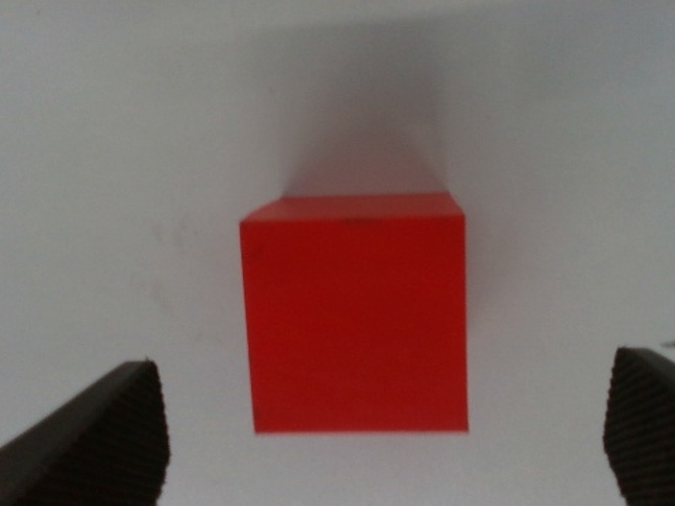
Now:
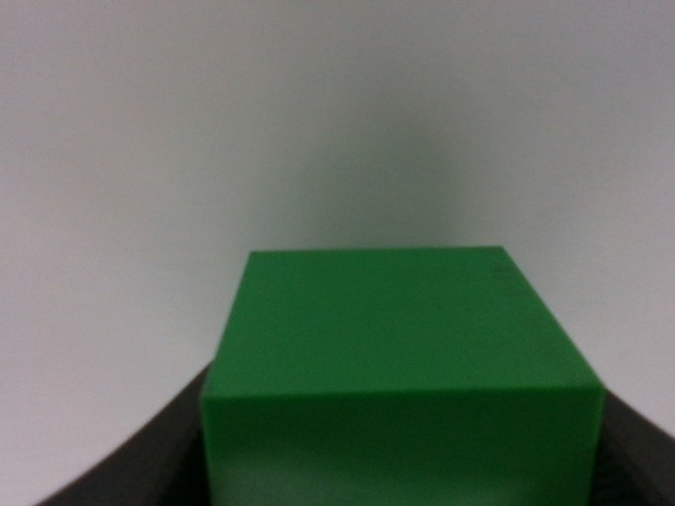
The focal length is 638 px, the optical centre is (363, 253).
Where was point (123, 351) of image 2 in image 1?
[610, 303]
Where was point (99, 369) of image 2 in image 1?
[586, 320]
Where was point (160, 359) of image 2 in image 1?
[640, 312]
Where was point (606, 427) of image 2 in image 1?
on the gripper
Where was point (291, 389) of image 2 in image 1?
moved
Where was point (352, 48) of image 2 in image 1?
out of view
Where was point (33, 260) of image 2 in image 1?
[550, 221]
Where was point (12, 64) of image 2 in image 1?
[561, 58]
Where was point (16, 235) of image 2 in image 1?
[540, 199]
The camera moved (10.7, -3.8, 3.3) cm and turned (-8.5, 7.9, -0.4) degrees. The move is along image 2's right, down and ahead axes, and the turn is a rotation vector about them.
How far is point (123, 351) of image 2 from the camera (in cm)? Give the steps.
In image 1: (610, 303)
Lens distortion: small
With the camera's turn undone = (610, 303) rotated by (8.5, -7.9, 0.4) degrees = (513, 209)
Shift in x = 513 - 123 = 390 px
Pixels from centre = 513 - 363 = 150 px
Depth = (focal length * move right - pixels from centre * move ahead) / shift = (638 * 10.7 - 150 * 3.3) / 390 = (6826.6 - 495) / 390 = 6331.6 / 390 = 16.2 cm
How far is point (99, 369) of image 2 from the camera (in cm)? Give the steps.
In image 1: (586, 320)
Lens distortion: small
With the camera's turn undone = (586, 320) rotated by (8.5, -7.9, 0.4) degrees = (490, 225)
Shift in x = 490 - 99 = 391 px
Pixels from centre = 490 - 363 = 127 px
Depth = (focal length * move right - pixels from centre * move ahead) / shift = (638 * 10.7 - 127 * 3.3) / 391 = (6826.6 - 419.1) / 391 = 6407.5 / 391 = 16.4 cm
